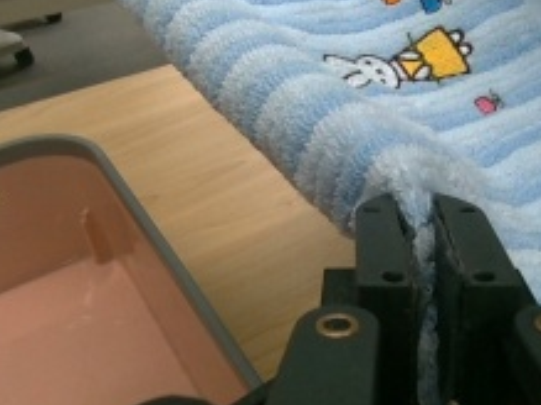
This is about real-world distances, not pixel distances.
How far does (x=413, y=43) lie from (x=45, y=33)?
2.05m

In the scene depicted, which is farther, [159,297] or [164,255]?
[159,297]

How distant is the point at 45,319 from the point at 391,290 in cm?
29.0

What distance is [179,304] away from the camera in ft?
0.78

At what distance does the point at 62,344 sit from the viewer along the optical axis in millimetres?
310

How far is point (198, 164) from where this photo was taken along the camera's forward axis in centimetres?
43.1

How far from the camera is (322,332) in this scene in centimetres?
6.8

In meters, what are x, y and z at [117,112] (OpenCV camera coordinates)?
(-0.131, -0.079, 0.497)

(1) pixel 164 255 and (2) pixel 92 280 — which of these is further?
(2) pixel 92 280

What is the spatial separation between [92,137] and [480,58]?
0.35 metres

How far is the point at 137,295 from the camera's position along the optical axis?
1.080 feet

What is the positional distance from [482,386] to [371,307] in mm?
21

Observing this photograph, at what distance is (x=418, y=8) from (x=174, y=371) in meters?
0.21

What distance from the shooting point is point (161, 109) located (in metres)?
0.50

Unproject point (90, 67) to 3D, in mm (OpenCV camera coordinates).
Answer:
(-555, -423, 1801)

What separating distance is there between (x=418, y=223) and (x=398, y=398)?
3.8 centimetres

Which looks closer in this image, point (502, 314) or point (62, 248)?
point (502, 314)

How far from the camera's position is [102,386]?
287 millimetres

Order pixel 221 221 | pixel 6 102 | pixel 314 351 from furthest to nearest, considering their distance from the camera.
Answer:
pixel 6 102
pixel 221 221
pixel 314 351

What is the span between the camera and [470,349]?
7.6 centimetres

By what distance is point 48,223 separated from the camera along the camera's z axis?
1.090ft

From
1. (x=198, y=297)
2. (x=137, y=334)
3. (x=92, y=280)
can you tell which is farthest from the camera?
(x=92, y=280)

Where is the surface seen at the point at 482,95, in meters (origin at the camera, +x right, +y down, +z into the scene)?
(0.077, -0.039, 0.186)
